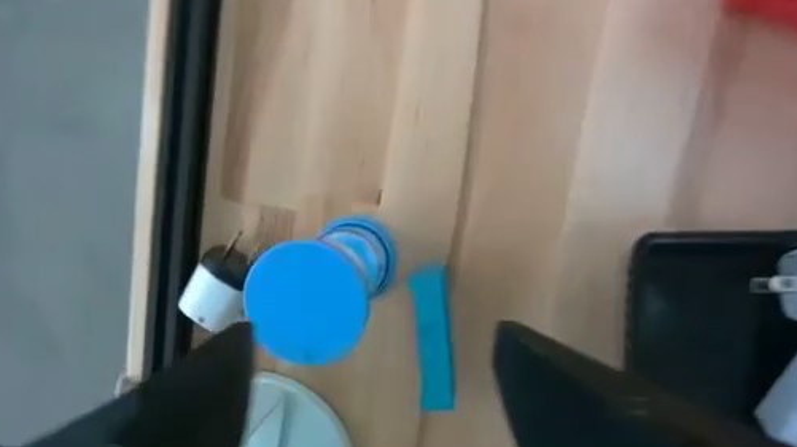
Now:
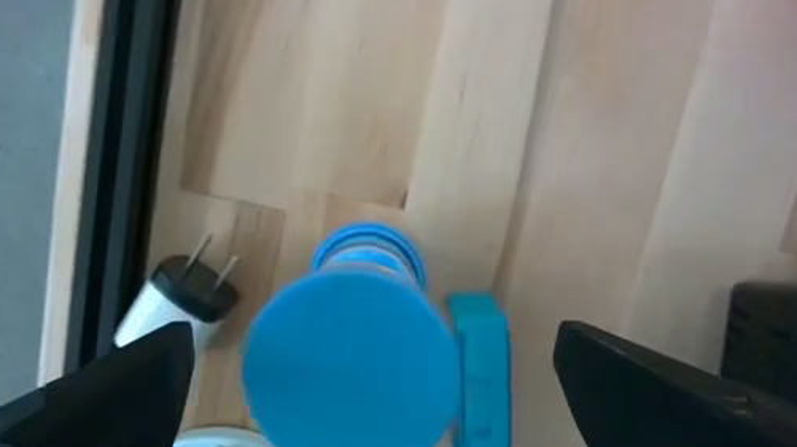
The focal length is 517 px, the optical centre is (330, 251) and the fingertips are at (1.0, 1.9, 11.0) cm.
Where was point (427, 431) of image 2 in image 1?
[347, 332]
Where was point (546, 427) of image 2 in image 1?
[481, 357]
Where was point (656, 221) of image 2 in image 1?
[570, 201]
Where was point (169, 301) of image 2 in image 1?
[213, 276]
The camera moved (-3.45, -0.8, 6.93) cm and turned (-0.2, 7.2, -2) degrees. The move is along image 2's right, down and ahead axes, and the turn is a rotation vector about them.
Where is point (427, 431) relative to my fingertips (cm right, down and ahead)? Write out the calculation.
In image 1: (347, 332)
Lens distortion: small
With the camera's turn undone = (347, 332) rotated by (0.2, -7.2, 2) degrees = (279, 330)
Disparity in x = 279 - 427 = -148 px
Pixels from centre = 279 - 330 = -51 px
Depth = (focal length * move right - pixels from centre * move ahead) / disparity = (517 * (-3.45) - (-51) * 6.93) / (-148) = (-1783.65 - (-353.43)) / (-148) = -1430.22 / (-148) = 9.7 cm
Right of the camera = (x - centre x) * depth / focal length = (427 - 330) * 9.7 / 517 = 1.8 cm
Down from the camera = (y - centre y) * depth / focal length = (431 - 251) * 9.7 / 517 = 3.4 cm
Offset = (right, down, depth) - fingertips = (1.8, 3.4, 9.7) - (1.0, 1.9, 11.0) = (0.8, 1.5, -1.3) cm
Between the fingers? yes
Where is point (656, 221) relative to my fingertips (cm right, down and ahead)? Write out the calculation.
In image 1: (570, 201)
Lens distortion: small
With the camera's turn undone = (570, 201) rotated by (0.2, -7.2, 2) degrees = (497, 209)
Disparity in x = 497 - 656 = -159 px
Pixels from centre = 497 - 330 = 167 px
Depth = (focal length * move right - pixels from centre * move ahead) / disparity = (517 * (-3.45) - 167 * 6.93) / (-159) = (-1783.65 - 1157.31) / (-159) = -2940.96 / (-159) = 18.5 cm
Right of the camera = (x - centre x) * depth / focal length = (656 - 330) * 18.5 / 517 = 11.7 cm
Down from the camera = (y - centre y) * depth / focal length = (221 - 251) * 18.5 / 517 = -1.1 cm
Offset = (right, down, depth) - fingertips = (11.7, -1.1, 18.5) - (1.0, 1.9, 11.0) = (10.7, -3.0, 7.5) cm
Between the fingers? no
